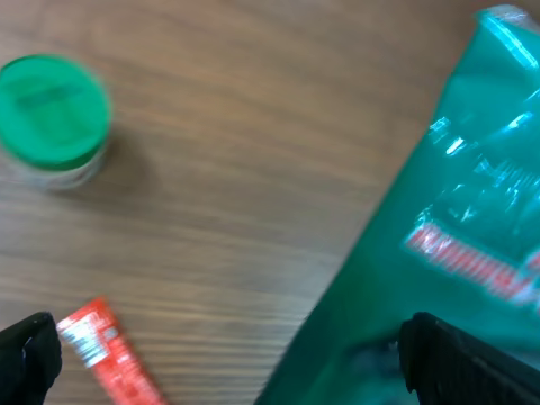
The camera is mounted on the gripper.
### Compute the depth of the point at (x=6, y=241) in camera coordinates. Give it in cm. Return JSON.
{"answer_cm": 24.4}

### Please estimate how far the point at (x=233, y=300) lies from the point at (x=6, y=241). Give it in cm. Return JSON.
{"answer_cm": 18.4}

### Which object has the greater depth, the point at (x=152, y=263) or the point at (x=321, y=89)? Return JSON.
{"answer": "point at (x=321, y=89)"}

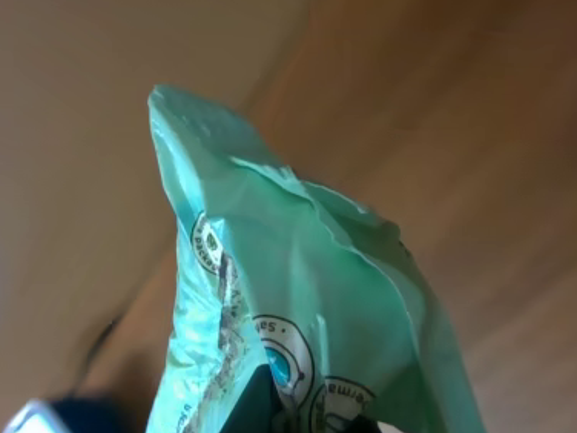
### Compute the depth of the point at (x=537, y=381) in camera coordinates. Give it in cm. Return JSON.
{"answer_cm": 24.7}

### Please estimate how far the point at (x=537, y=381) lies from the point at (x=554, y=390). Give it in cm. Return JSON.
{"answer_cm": 0.8}

